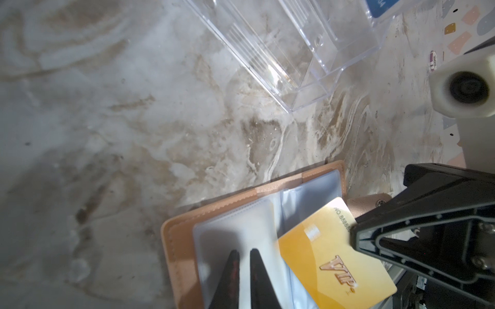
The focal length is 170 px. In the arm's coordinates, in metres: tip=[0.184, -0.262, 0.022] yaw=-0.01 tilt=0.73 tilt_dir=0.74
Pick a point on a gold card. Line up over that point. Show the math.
Gold card: pixel (321, 257)
Going straight down, the gripper lands at: (229, 251)
Error right in the image ~ 0.057 m
Error up in the image ~ -0.009 m
Image right, in the arm's axes = (cos(yaw), sin(yaw)) = (cos(-0.01), sin(-0.01)) = (1.000, -0.010)
Image up, in the arm's axes = (-sin(yaw), cos(yaw)) = (0.010, 1.000)
Move = error right * image right + error up * image up = 0.057 * (1.000, -0.010) + (-0.009) * (0.010, 1.000) = (0.057, -0.010) m
New position = tip + move = (0.184, -0.262) + (0.057, -0.010) = (0.241, -0.272) m
Length of the move = sqrt(0.057**2 + (-0.010)**2) = 0.058 m
Lined up to begin with (within 0.02 m)? 0.058 >= 0.02, so no
